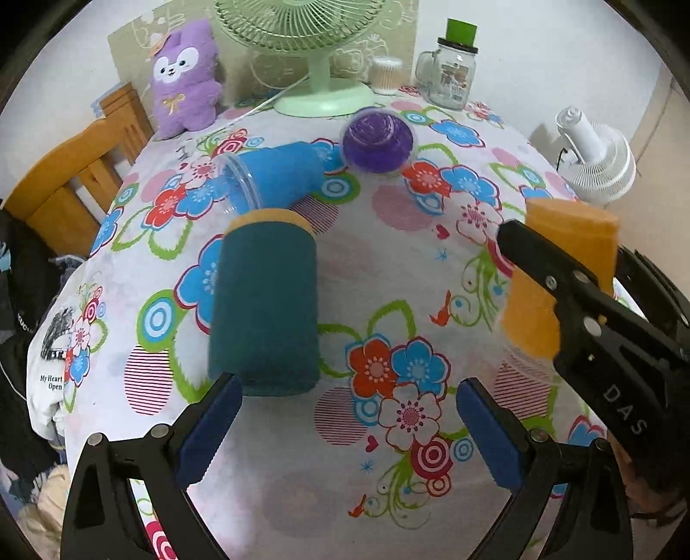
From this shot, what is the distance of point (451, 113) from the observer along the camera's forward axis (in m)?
0.365

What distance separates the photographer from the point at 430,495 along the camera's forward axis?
132 mm

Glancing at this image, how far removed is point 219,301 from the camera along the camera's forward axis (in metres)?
0.139

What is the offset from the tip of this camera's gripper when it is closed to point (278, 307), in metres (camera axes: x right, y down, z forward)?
(-0.036, -0.031, 0.005)

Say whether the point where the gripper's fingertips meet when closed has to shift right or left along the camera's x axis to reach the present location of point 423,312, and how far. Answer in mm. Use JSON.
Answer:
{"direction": "right", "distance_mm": 57}

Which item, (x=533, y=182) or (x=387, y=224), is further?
(x=533, y=182)

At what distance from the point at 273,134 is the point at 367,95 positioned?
0.611 feet

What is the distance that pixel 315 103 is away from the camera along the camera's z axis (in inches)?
12.89

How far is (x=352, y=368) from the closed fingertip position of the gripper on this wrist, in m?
0.043

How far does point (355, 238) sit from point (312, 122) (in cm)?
24.2

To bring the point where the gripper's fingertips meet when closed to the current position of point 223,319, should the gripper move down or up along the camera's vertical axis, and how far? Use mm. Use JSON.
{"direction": "up", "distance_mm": 24}

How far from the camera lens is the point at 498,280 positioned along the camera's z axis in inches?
8.04

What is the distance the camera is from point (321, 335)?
18.3cm

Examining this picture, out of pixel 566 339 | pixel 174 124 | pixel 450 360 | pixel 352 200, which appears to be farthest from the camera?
pixel 174 124

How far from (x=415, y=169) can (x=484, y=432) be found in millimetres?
275

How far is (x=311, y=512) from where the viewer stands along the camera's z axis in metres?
0.128

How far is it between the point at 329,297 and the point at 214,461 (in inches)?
5.79

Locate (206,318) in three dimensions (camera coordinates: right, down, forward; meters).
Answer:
(-0.111, 0.014, 0.187)

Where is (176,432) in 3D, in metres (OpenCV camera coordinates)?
(-0.057, 0.044, 0.067)

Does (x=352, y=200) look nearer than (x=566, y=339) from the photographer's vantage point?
No

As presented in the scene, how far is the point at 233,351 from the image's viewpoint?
0.408 feet

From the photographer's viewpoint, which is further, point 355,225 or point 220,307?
point 355,225

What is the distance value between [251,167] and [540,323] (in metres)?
0.209

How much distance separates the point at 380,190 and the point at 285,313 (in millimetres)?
177

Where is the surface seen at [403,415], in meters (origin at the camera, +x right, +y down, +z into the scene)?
(0.037, 0.075, 0.158)

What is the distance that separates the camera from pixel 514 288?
118 millimetres

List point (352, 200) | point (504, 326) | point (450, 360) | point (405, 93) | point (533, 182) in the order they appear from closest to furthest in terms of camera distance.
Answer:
point (504, 326) < point (450, 360) < point (352, 200) < point (533, 182) < point (405, 93)
